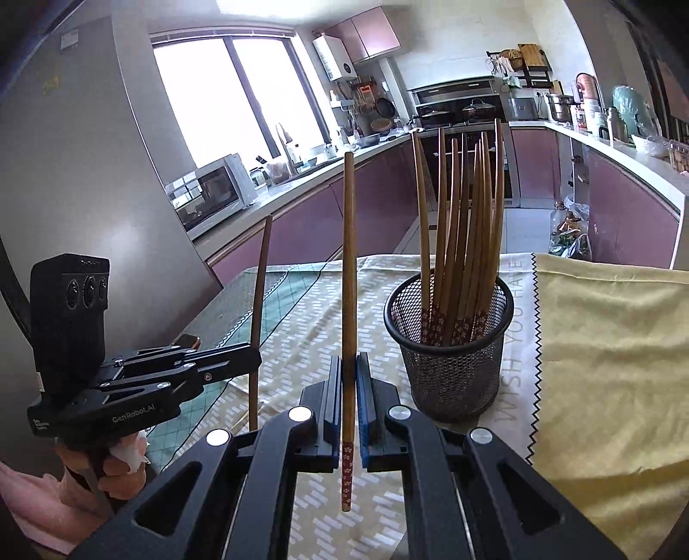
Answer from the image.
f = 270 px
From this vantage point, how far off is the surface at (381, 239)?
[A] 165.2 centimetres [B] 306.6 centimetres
A
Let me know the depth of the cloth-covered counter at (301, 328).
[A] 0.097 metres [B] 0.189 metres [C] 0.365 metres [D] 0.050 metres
C
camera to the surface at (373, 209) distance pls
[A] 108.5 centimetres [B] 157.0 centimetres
B
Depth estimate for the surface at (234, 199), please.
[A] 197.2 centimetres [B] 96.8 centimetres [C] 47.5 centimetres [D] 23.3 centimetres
B
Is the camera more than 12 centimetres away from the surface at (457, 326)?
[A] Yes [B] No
A
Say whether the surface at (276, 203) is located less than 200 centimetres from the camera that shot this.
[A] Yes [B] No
A
